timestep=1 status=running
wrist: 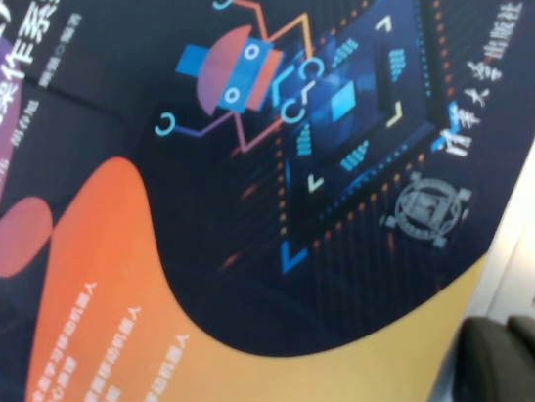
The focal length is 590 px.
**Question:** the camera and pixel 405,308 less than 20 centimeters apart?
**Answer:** Yep

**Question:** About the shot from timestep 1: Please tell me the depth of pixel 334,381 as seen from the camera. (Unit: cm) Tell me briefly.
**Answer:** Somewhere near 13 centimeters.

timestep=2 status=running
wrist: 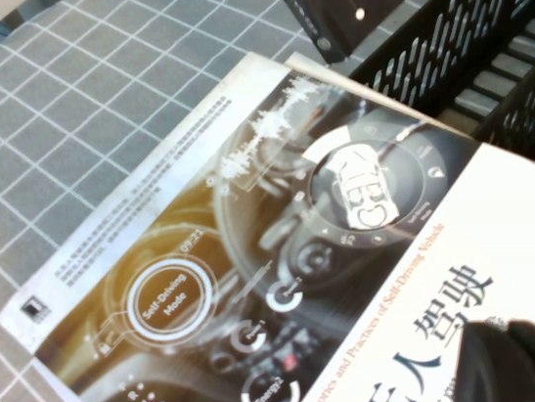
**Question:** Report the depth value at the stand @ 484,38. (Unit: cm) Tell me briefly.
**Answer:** 45 centimeters, roughly.

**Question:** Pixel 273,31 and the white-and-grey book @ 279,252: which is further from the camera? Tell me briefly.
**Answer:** The more distant is pixel 273,31.

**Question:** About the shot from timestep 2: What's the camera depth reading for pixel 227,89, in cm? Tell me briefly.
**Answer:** That's 32 centimeters.

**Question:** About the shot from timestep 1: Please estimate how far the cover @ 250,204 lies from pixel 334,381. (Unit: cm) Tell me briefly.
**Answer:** 5 centimeters or so.

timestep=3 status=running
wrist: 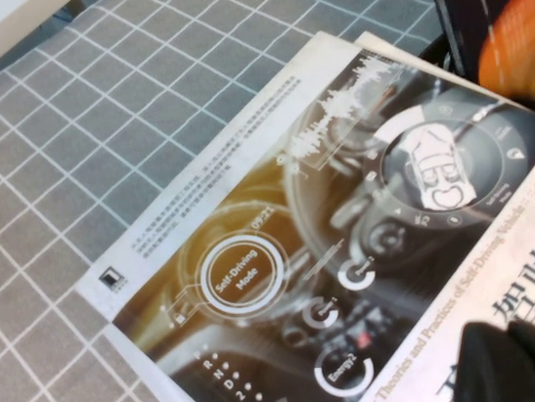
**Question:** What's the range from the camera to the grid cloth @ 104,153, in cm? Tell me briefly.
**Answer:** The grid cloth @ 104,153 sits about 51 centimeters away.

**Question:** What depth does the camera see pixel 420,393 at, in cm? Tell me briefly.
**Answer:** Roughly 22 centimeters from the viewpoint.

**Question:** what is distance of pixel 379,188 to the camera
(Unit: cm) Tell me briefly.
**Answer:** About 27 centimeters from the camera.

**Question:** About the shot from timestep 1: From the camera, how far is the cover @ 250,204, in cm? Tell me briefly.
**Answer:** It's about 15 centimeters away.

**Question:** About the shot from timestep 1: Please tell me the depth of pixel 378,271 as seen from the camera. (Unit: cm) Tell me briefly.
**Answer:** I'd say 13 centimeters.

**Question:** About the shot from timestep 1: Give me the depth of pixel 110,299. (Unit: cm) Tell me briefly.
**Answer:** Looks like 16 centimeters.

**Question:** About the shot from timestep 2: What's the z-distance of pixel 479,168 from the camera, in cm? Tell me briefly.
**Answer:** About 26 centimeters from the camera.

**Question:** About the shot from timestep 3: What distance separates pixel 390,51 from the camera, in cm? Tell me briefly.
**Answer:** Looks like 32 centimeters.

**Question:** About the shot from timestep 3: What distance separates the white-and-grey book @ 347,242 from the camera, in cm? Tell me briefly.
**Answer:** About 26 centimeters from the camera.

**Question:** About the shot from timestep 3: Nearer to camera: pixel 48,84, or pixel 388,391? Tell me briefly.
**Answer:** I'd say pixel 388,391.

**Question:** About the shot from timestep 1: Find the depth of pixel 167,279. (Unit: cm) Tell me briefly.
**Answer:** Maybe 15 centimeters.

